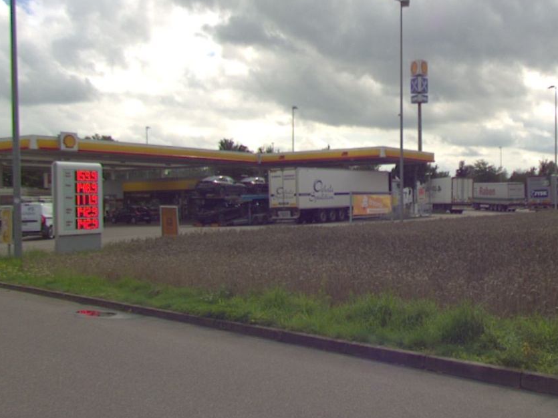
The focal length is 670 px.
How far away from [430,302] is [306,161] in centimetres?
4918

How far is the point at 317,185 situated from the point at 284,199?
9.74 ft

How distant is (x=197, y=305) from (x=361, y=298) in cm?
241

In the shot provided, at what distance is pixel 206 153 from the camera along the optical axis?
5499 cm

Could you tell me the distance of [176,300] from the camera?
10.3m

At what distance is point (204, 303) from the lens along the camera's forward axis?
383 inches

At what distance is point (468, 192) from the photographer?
7275 cm

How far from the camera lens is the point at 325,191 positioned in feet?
164

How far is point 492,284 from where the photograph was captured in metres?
8.32

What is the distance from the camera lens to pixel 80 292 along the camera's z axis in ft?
38.1

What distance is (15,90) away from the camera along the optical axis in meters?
18.4

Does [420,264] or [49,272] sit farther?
[49,272]

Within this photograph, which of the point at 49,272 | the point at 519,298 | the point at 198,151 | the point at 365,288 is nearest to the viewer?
the point at 519,298

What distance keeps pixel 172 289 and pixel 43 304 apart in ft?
6.83

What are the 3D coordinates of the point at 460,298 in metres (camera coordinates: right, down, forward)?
(2.16, 1.04, 7.71)

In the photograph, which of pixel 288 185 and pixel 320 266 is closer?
pixel 320 266

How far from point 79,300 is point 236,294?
279cm

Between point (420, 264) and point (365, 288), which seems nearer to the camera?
point (365, 288)

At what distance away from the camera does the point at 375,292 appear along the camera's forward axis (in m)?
8.66

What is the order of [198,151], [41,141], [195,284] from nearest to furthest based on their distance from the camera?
[195,284]
[41,141]
[198,151]

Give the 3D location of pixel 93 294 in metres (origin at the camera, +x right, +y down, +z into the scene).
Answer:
(-2.99, 1.35, 11.43)

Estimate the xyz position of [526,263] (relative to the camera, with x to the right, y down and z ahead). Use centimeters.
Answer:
(356, 76, 922)

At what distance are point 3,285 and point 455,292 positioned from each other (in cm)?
904
